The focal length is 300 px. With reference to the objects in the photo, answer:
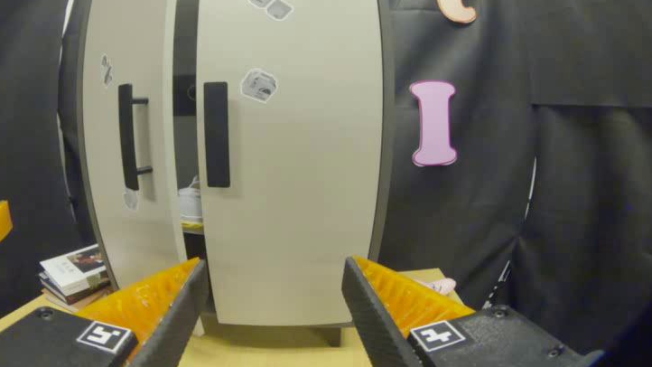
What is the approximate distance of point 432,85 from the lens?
2.933ft

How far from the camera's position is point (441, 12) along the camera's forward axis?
806 mm

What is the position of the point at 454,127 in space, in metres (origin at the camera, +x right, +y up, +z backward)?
(0.459, 0.202, -0.929)

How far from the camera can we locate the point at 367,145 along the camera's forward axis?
1.289 ft

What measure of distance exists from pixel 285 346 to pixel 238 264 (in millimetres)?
295

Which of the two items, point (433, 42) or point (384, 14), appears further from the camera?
point (433, 42)

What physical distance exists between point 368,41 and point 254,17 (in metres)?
0.16

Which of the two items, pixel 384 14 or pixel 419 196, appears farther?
pixel 419 196

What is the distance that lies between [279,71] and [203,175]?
191 millimetres

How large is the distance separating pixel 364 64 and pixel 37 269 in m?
1.28

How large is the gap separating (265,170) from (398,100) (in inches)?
27.19

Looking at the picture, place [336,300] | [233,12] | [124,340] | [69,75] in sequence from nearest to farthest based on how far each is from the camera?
[124,340], [233,12], [336,300], [69,75]

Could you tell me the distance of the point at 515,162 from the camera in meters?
0.94

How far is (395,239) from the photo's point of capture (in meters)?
1.05

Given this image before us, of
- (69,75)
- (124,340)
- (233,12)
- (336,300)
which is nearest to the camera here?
(124,340)

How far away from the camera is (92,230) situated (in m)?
0.86

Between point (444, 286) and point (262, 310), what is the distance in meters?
0.56

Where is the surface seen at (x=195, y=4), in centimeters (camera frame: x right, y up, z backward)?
(-21.3, 35.1, -37.3)

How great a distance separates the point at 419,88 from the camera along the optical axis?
90.0cm

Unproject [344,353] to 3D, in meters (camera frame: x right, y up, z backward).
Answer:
(0.062, -0.420, -0.529)

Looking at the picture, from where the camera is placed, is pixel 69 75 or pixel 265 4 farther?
pixel 69 75

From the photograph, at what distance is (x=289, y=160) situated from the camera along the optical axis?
38.4 centimetres

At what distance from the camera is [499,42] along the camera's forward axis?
80.9 cm
